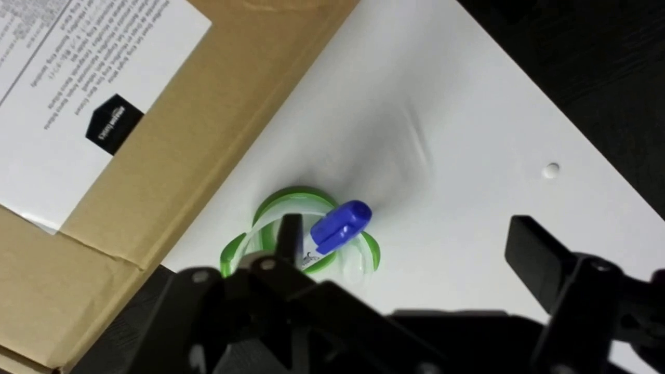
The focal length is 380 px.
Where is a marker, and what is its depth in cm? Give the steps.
Location: (337, 229)
Edges: (323, 218), (342, 246)
Size in pixels = √((342 − 323)² + (246 − 218)²) = 34 px
Real size ≈ 1.9 cm
Depth = focal length × real size / size in pixels = 380 × 1.9 / 34 = 21.2 cm
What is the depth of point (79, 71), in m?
0.180
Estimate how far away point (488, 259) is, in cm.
34.3
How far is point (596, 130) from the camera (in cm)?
100.0
